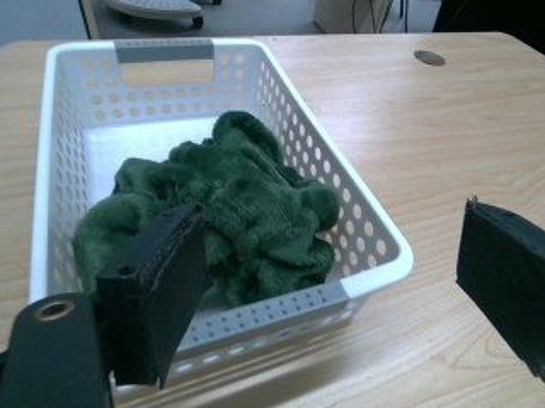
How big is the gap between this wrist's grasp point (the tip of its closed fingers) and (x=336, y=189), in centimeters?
13.1

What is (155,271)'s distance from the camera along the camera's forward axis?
0.071 m

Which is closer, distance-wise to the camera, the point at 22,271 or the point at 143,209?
the point at 143,209

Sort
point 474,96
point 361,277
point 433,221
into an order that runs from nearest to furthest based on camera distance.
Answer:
point 361,277 < point 433,221 < point 474,96

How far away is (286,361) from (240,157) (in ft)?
0.404

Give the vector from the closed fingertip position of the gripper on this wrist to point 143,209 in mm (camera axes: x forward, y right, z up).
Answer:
(78, -81, 3)

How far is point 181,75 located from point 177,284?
291mm

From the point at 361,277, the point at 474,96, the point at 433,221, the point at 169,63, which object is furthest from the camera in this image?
the point at 474,96

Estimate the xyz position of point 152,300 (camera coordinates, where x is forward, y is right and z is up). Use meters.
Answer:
(0.068, -0.022, -0.018)

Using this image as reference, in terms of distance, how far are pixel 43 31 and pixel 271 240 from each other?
1430mm

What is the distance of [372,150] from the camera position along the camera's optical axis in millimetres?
365

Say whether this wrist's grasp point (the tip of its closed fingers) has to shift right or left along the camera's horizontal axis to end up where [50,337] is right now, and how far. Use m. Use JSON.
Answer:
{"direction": "left", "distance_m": 0.051}

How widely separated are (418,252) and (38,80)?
0.400 meters

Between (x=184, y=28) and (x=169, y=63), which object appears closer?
(x=169, y=63)

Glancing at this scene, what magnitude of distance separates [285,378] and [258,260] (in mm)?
71

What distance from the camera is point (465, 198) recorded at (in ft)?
1.090

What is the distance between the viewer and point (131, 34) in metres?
1.701

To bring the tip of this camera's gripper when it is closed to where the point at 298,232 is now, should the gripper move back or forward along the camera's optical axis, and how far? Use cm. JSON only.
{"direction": "forward", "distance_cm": 8.5}

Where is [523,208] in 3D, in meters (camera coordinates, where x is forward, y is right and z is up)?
(0.332, 0.236, -0.004)

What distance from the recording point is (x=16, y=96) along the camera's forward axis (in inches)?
14.29

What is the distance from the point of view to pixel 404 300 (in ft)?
0.828

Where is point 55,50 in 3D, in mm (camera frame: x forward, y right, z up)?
(285, -163, 116)

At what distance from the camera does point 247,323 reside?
0.503ft

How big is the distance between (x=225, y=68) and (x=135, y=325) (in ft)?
1.021

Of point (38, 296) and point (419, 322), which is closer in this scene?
point (38, 296)

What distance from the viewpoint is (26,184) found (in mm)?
289

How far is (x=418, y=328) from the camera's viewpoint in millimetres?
238
